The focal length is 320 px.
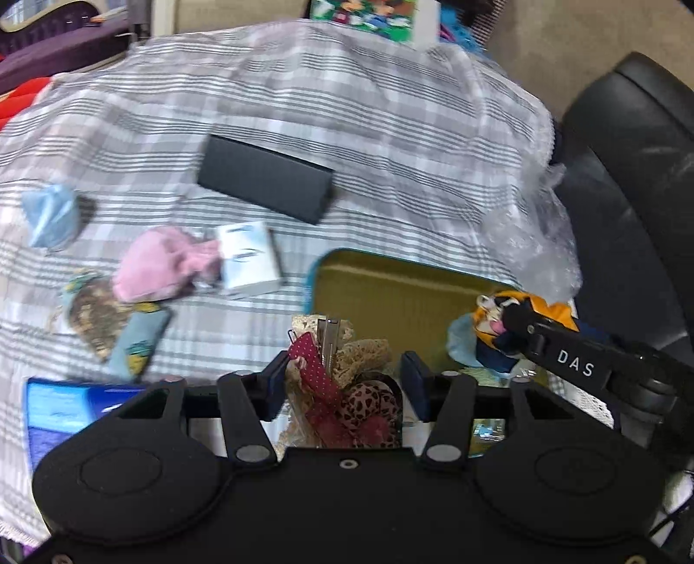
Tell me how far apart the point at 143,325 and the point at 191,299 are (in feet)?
0.187

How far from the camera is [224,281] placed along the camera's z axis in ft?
1.009

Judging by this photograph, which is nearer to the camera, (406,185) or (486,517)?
(486,517)

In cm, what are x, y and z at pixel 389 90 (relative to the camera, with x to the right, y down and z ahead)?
(7.2, -34.7, 50.9)

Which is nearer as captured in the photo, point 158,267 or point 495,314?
point 495,314

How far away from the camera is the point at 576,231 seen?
0.491 m

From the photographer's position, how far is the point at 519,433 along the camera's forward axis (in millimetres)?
62

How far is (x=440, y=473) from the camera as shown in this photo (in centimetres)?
5.5

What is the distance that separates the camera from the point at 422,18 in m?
0.606

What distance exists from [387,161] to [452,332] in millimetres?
329

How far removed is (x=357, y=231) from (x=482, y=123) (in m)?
0.381

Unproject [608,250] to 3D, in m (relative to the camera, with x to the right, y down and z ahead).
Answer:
(0.456, -0.057, 0.435)

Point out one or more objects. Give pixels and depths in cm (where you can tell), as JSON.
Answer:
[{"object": "light blue cloth", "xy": [462, 342], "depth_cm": 33.3}, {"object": "blue tissue packet", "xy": [73, 411]}, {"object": "floral pouch", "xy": [108, 326], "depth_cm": 23.0}, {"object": "pink pouch", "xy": [160, 264], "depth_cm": 24.9}, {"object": "black prism box", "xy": [264, 178], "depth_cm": 35.0}, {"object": "gold tin tray", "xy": [390, 295], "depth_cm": 34.9}]

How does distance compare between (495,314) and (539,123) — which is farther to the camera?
(539,123)

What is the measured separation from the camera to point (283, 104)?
46.0 centimetres

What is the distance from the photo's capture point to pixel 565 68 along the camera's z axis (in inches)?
23.97

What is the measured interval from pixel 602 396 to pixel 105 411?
0.992 feet

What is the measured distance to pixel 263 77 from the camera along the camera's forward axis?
0.463 m
